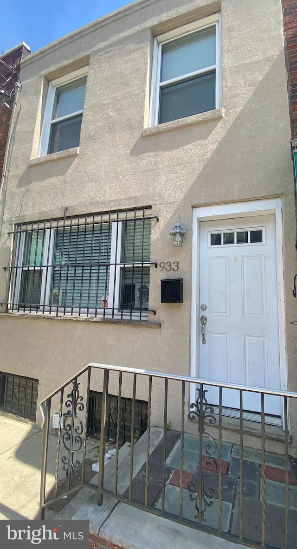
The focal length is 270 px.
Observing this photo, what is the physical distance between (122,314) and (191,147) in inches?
91.3

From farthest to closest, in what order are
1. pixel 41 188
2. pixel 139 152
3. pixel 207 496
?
1. pixel 41 188
2. pixel 139 152
3. pixel 207 496

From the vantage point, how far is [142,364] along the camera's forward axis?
3.34 metres

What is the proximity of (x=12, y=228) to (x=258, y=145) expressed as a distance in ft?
13.2

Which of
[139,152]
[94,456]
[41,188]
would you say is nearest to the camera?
[94,456]

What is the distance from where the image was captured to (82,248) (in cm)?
428

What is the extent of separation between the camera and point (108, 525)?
176cm

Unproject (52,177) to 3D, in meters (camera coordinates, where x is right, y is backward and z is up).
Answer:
(-1.58, -4.53, 1.59)

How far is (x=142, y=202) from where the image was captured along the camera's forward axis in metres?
3.68

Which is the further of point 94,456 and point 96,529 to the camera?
point 94,456

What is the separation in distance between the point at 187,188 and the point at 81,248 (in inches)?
73.4

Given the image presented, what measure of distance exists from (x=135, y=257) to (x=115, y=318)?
870mm

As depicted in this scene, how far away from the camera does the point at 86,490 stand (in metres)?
2.13

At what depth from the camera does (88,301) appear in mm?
3920

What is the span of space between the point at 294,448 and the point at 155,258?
2405 mm

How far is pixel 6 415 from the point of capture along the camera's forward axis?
13.9 ft

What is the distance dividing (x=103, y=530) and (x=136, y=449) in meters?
0.93

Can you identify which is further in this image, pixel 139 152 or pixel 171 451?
pixel 139 152

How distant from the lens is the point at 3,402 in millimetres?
4387

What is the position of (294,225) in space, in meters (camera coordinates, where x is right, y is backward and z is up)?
(1.51, -2.84, 0.50)

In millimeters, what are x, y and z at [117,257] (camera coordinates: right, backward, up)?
(-443, -3887, 236)

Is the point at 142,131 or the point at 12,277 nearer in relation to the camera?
the point at 142,131

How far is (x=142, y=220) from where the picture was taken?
12.1 feet
